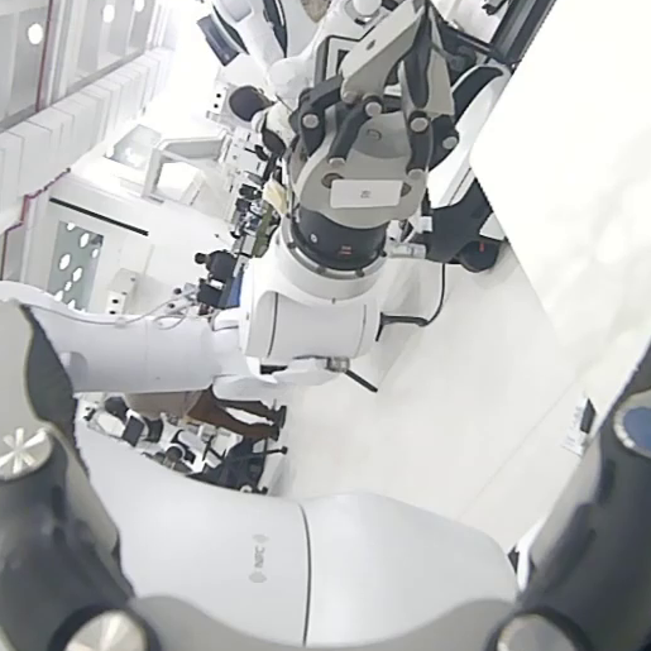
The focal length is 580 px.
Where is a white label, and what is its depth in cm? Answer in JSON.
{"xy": [352, 191], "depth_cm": 31.5}
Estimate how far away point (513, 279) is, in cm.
204.5
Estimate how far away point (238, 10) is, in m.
1.567
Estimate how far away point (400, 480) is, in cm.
247.0
